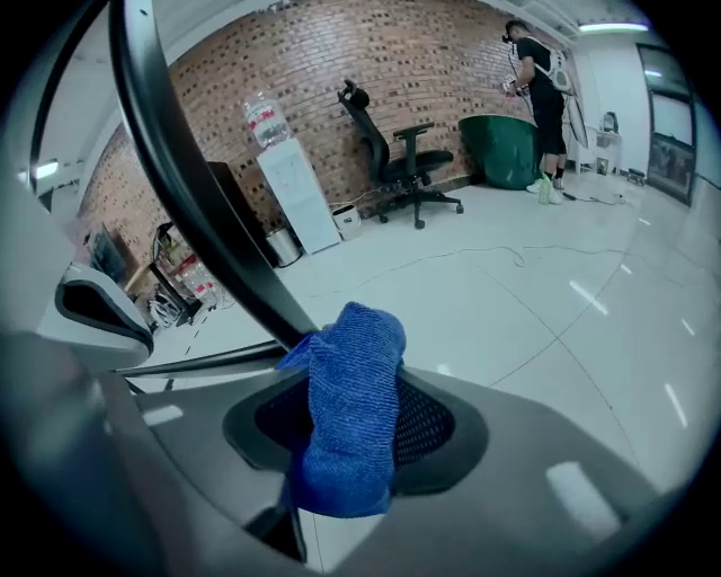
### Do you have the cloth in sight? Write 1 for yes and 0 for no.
1

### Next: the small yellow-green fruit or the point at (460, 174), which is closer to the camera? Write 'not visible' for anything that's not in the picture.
not visible

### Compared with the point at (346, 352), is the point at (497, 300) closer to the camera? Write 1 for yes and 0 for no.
0

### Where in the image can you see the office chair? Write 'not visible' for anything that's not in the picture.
(415, 162)

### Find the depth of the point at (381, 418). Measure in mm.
69 millimetres

